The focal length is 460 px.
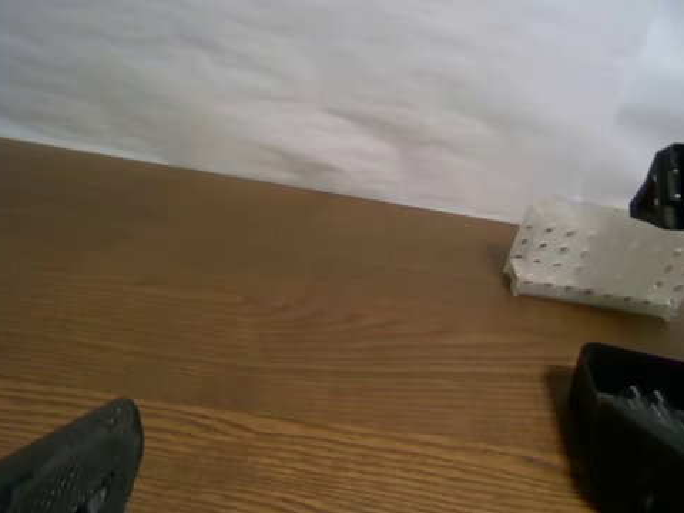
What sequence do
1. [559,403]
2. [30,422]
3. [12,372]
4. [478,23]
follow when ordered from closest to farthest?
[30,422], [12,372], [559,403], [478,23]

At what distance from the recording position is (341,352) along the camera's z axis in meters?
0.368

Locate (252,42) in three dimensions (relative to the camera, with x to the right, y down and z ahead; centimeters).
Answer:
(-10.6, -25.7, 55.9)

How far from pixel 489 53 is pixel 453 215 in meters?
0.207

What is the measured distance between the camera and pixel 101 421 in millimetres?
87

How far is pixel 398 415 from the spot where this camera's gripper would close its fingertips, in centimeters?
23.9

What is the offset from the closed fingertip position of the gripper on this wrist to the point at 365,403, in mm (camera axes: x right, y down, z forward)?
(12, 68, 229)

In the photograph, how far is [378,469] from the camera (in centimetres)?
28.2

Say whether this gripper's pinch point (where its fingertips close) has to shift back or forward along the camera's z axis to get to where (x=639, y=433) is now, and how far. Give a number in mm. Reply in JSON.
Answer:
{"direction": "back", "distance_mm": 19}

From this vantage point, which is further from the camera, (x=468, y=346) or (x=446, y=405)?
(x=468, y=346)

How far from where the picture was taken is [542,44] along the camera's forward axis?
1.735 feet

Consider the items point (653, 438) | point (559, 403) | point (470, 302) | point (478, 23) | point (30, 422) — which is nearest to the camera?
point (653, 438)

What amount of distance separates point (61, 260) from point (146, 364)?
6.37 inches

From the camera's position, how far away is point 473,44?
536 millimetres

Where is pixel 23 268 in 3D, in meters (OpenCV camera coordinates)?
(-0.272, 0.011, 0.405)

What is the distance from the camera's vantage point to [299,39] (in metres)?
0.552

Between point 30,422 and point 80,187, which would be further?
point 80,187

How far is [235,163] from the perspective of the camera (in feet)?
2.083

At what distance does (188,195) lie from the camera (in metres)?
0.571

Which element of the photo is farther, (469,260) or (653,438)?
(469,260)

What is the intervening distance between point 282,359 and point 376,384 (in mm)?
73

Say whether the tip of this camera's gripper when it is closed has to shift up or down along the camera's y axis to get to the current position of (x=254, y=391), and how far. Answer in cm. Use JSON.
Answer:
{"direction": "down", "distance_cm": 5.8}

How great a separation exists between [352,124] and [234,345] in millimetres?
349

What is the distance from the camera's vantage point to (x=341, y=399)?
32.7cm

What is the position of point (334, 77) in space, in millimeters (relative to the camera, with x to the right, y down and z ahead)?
(-9, -220, 570)

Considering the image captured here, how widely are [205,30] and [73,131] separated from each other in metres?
0.237

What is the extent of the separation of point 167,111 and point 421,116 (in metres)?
0.328
